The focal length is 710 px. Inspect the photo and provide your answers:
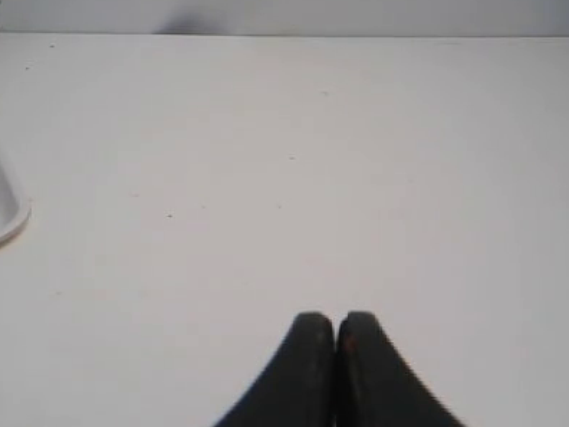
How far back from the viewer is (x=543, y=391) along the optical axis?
0.331 m

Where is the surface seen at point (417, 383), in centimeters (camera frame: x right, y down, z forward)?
(1.7, 2.2, 9.1)

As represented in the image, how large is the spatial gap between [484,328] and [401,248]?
0.254 ft

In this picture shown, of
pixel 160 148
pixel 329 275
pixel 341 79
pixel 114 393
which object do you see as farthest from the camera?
pixel 341 79

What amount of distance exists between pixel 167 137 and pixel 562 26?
0.411 m

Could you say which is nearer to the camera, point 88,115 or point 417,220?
point 417,220

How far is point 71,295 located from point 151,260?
48 millimetres

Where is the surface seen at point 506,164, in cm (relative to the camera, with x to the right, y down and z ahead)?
(15.9, -3.5, 49.9)

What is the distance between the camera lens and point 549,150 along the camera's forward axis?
1.689 feet

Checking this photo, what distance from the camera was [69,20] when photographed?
71.4 cm

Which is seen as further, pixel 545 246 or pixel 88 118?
pixel 88 118

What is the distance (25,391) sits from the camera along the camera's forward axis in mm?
343

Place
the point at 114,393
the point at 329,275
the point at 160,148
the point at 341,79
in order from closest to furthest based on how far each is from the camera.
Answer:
1. the point at 114,393
2. the point at 329,275
3. the point at 160,148
4. the point at 341,79

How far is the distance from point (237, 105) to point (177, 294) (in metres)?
0.232

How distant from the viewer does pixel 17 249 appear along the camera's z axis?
43.2cm

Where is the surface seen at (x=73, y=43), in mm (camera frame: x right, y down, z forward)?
(-204, -165, 703)

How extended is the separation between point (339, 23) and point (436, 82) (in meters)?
0.136

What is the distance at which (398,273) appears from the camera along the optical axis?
1.323 ft

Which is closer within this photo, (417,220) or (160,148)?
(417,220)

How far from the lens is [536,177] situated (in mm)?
484

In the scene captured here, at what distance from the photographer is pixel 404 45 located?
688 millimetres

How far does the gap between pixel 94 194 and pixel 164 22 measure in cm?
29.2

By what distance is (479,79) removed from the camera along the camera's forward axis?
0.619m
